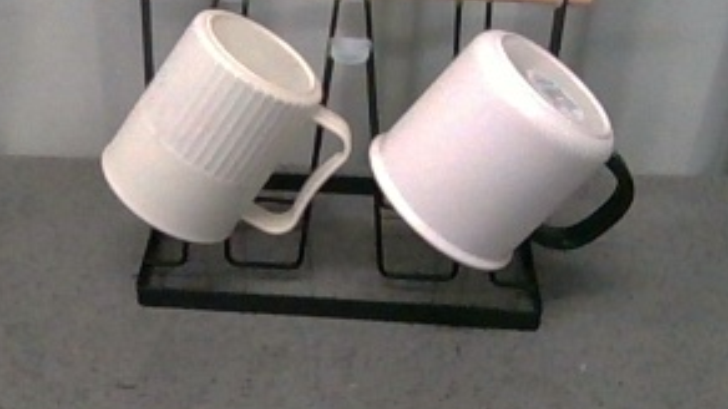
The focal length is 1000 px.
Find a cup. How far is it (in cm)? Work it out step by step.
Location: (230, 101)
Endpoints: (170, 235), (294, 51)
Size in the image = √((294 − 170)² + (235 − 51)²) = 222 px
Actual size ≈ 11.4 cm
Depth = focal length × actual size ÷ size in the image = 1000 × 11.4 ÷ 222 = 51.4 cm
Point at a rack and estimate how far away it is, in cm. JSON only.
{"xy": [372, 273], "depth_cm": 58.4}
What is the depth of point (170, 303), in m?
0.563
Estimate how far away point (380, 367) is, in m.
0.519
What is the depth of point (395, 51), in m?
0.592
